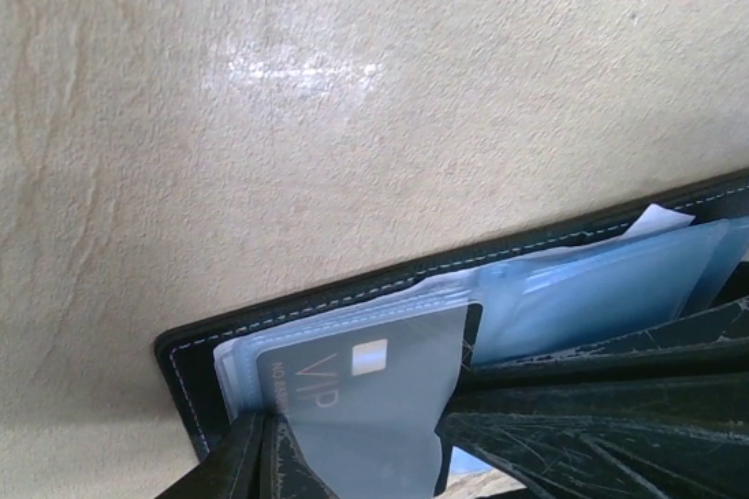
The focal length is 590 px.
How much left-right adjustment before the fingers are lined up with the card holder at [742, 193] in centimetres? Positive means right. +11.9
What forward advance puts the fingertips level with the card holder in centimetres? 3.9
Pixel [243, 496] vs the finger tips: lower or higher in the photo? lower
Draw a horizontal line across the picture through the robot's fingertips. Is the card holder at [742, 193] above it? yes
